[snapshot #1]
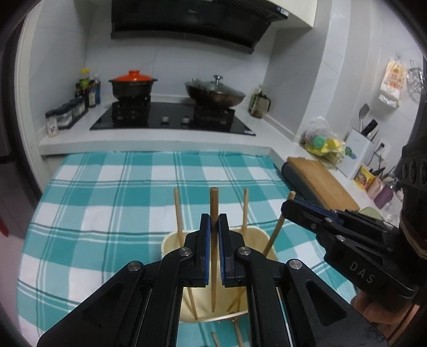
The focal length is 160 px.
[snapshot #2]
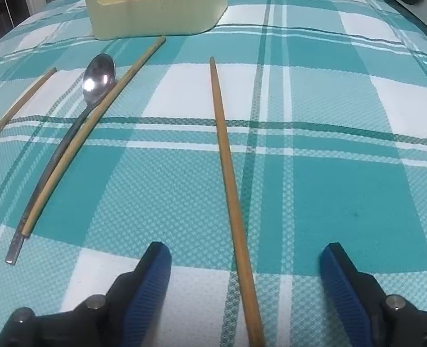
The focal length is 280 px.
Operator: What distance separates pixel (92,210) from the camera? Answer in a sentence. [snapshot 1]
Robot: The depth is 12.6 in.
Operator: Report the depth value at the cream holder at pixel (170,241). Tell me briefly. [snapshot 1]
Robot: Roughly 8.1 in.
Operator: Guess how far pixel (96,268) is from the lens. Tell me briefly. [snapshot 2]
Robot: About 4.7 in from the camera.
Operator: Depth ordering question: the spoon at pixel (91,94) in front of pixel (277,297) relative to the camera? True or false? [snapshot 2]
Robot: false
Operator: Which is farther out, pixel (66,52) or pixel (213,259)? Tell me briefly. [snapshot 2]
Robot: Farther: pixel (66,52)
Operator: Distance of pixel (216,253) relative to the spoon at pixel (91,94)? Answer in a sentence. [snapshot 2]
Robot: They're about 6.3 in apart.
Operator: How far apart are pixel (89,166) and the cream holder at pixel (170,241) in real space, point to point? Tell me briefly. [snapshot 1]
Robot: Looks like 17.1 in.
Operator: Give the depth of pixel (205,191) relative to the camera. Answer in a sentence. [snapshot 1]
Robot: Pixel (205,191) sits about 18.4 in away.
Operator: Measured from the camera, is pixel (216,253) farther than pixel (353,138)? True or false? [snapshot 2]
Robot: false
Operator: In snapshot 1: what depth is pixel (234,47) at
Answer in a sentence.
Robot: Its depth is about 30.9 in.
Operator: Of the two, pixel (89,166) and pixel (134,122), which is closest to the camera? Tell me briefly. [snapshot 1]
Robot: Closer: pixel (89,166)
